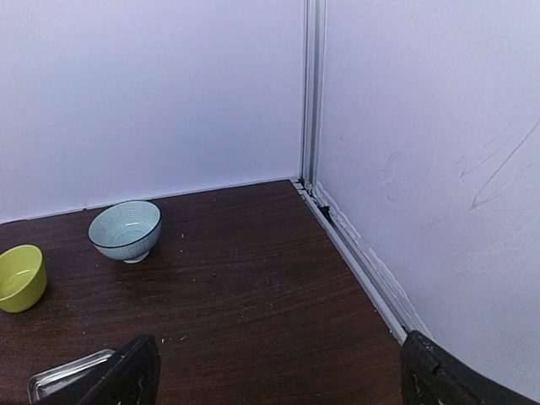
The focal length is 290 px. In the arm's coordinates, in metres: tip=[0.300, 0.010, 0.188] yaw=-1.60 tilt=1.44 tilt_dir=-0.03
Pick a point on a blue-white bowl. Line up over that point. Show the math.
Blue-white bowl: at (124, 232)
Going straight down, the gripper lands: below the picture
Error right in the picture: about -0.234 m
Error up in the picture: about 0.262 m
Picture right, in the arm's axes = (cos(yaw), sin(yaw)) = (cos(-1.60), sin(-1.60)) = (-0.029, -1.000)
Picture up, in the arm's axes = (-sin(yaw), cos(yaw)) = (1.000, -0.029)
Move = error right * picture right + error up * picture up = -0.234 * (-0.029, -1.000) + 0.262 * (1.000, -0.029) = (0.269, 0.226) m
New position = tip + move = (0.300, 0.010) + (0.269, 0.226) = (0.569, 0.236) m
Length of the move = sqrt(0.269^2 + 0.226^2) = 0.351 m
Lined up before the move (within 0.02 m)? 0.351 >= 0.02, so no
